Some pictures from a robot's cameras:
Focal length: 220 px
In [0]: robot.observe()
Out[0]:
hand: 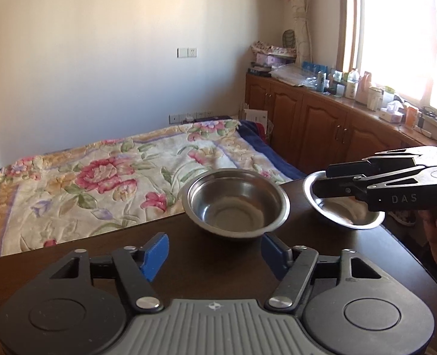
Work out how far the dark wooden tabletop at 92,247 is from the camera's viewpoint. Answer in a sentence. Along the camera's viewing axis, the dark wooden tabletop at 92,247 is 244 mm out.
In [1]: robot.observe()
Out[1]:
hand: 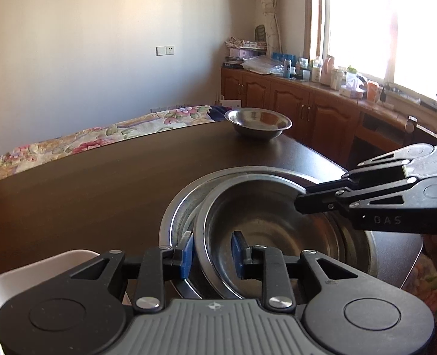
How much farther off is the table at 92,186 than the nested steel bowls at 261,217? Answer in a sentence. Taking the nested steel bowls at 261,217 as the reference, the table at 92,186 is farther away by 84 mm.
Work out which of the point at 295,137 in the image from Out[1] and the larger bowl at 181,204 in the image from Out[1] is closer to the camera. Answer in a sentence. Of the two, the point at 295,137 in the image from Out[1] and the larger bowl at 181,204 in the image from Out[1], the one nearest the camera is the larger bowl at 181,204 in the image from Out[1].
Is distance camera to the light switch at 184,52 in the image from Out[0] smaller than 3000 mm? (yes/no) Yes
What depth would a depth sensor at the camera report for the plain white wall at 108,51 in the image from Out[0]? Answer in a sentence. The plain white wall at 108,51 in the image from Out[0] appears at a camera distance of 1408 mm.
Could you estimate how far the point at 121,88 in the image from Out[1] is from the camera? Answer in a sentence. The camera depth at the point at 121,88 in the image from Out[1] is 1796 mm.
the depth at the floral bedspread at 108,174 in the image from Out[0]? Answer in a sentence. The floral bedspread at 108,174 in the image from Out[0] is at a depth of 860 mm.
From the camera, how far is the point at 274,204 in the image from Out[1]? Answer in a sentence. In camera coordinates, the point at 274,204 in the image from Out[1] has a depth of 205 mm.
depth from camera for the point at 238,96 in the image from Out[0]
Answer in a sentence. The photo places the point at 238,96 in the image from Out[0] at a depth of 2122 mm.
